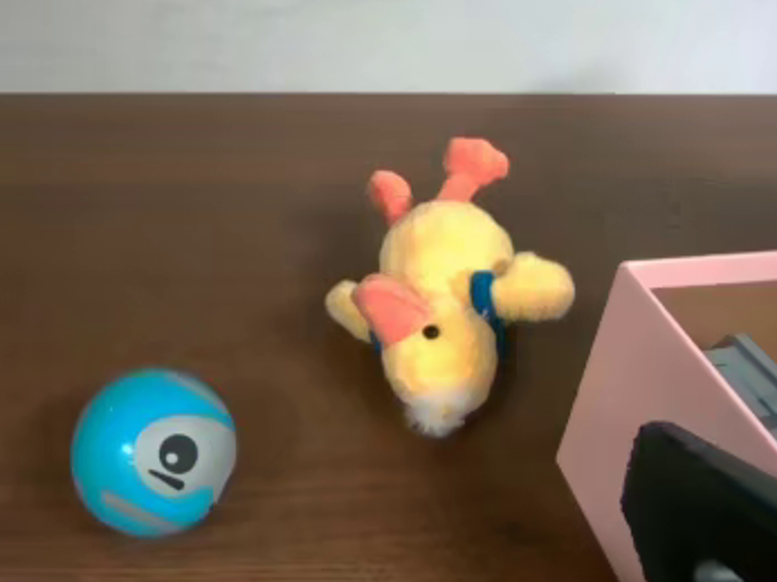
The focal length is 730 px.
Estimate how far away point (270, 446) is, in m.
0.31
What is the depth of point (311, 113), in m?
0.59
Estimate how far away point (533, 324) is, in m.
0.38
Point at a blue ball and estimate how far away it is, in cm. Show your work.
Location: (153, 446)
Edge pixels: (153, 369), (153, 535)
Apparent span = 535 - 369 = 166 px
Real span ~ 5.5 cm
Depth = focal length * real span / apparent span = 730 * 5.5 / 166 = 24.2 cm
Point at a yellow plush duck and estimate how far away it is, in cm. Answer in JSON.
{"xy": [456, 286], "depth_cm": 32.7}
